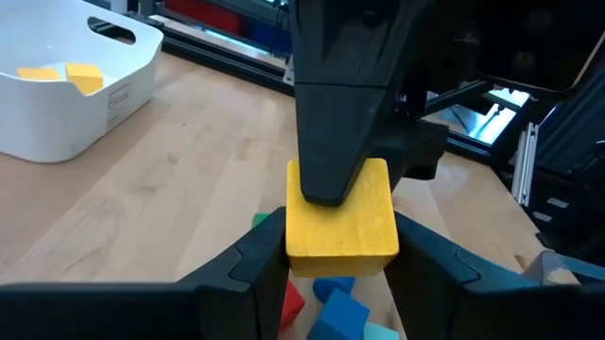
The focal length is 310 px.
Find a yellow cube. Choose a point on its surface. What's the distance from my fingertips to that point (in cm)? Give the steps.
Where the fingertips would meet: pixel (333, 226), depth: about 11.0 cm
Yellow cube: pixel (341, 227), depth: about 8.2 cm
Ahead = object depth - fingertip depth = 8.2 - 11.0 = -2.8 cm
Right of the fingertips: about 0.0 cm
Down from the fingertips: about -0.5 cm
Straight-line distance = sqrt(ahead^2 + right^2 + down^2) = sqrt((-2.8)^2 + 0.0^2 + (-0.5)^2) = 2.8 cm
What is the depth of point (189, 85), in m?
0.456
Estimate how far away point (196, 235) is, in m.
0.254
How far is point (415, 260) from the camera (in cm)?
7.6
